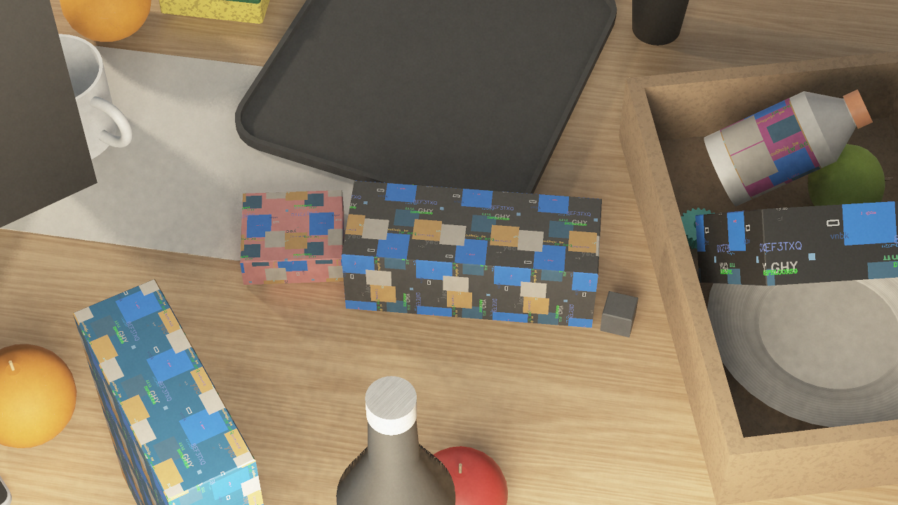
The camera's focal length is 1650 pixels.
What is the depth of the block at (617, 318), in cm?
136.1
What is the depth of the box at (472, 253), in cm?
131.4
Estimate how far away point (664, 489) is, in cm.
126.2
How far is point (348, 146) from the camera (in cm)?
147.0
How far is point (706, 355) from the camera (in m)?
1.247
